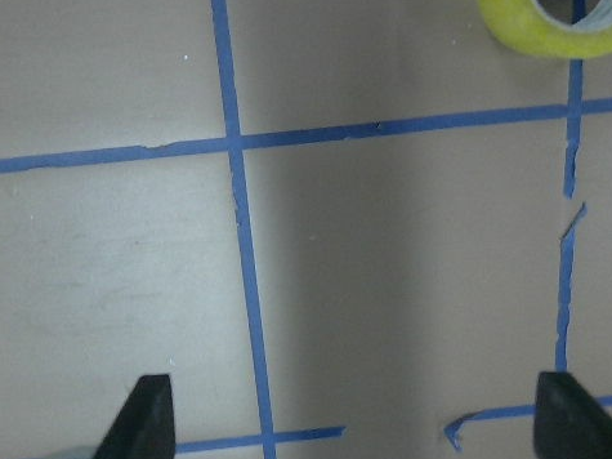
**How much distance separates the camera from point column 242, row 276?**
I'd estimate 0.443 metres.

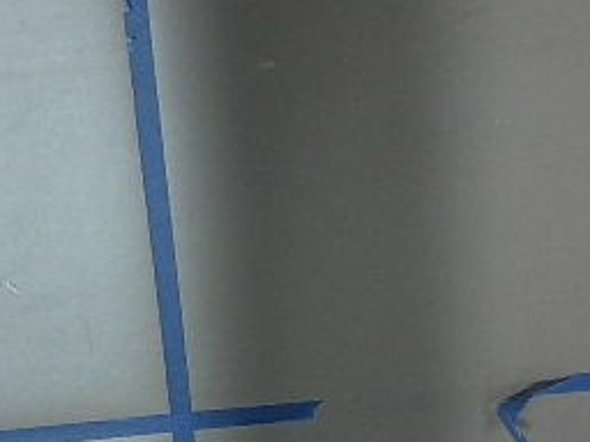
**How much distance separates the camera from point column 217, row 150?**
I'd estimate 0.439 metres.

